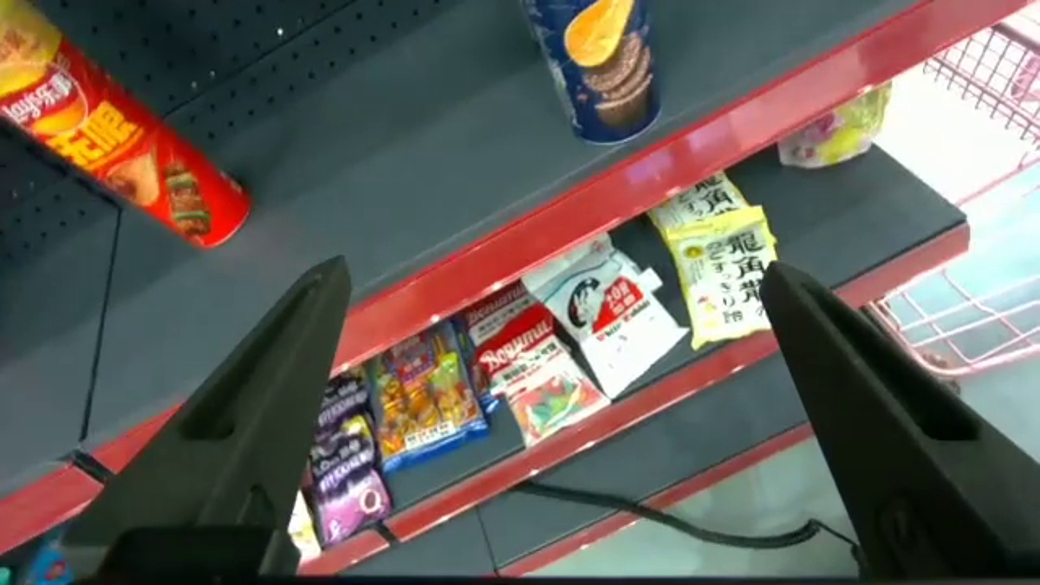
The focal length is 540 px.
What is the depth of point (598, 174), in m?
0.359
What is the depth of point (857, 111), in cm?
72.3
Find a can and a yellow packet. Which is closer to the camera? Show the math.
Can: at (67, 104), depth ≈ 35.6 cm
Yellow packet: at (723, 246), depth ≈ 74.3 cm
Comparison: 35.6 < 74.3
Closer: can
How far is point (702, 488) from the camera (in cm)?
103.6
